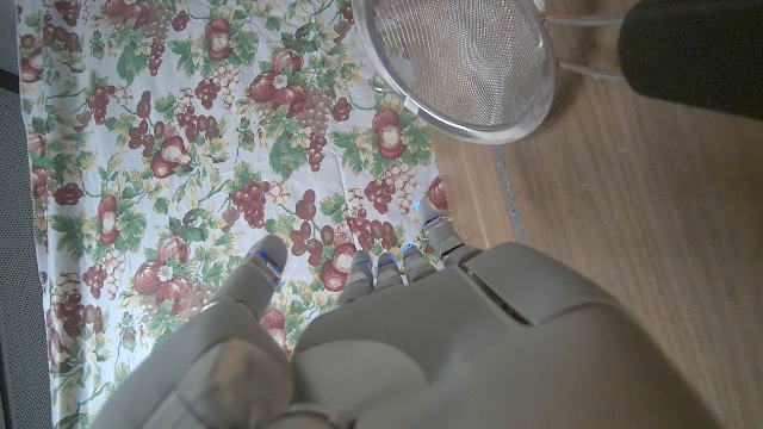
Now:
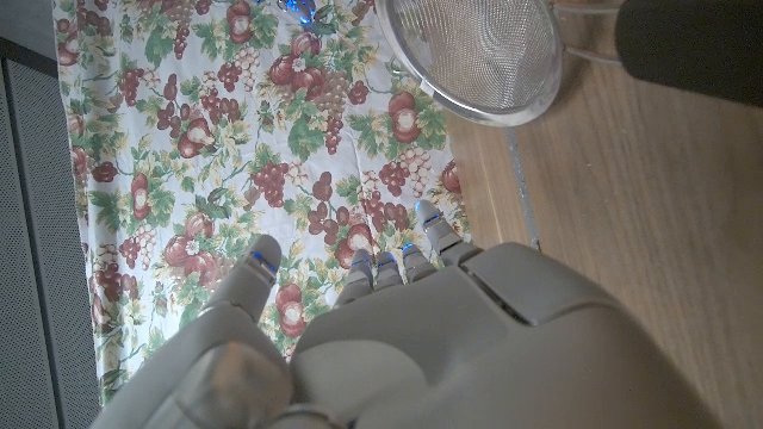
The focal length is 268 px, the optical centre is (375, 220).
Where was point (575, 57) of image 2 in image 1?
[567, 72]
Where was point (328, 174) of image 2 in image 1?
[311, 192]
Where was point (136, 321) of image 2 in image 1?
[100, 357]
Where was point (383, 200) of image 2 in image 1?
[369, 218]
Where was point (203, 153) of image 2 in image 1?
[178, 172]
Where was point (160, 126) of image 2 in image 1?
[132, 145]
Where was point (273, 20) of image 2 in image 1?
[253, 37]
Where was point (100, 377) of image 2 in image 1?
[56, 424]
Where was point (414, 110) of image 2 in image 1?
[398, 126]
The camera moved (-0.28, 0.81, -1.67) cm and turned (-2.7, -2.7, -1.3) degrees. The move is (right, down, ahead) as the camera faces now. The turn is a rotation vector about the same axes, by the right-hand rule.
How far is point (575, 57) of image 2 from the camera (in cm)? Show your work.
In image 1: (567, 72)
Lens distortion: small, but non-square pixels can throw off triangulation
Depth ≈ 15.5 cm
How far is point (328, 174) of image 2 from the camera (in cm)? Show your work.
In image 1: (311, 192)
Lens distortion: small
Without the rotation = (311, 192) rotated by (2.7, 2.7, 1.3) degrees = (325, 178)
Disparity in y = 178 - 174 = 4 px, too small to triangulate
Depth ≈ 54.2 cm
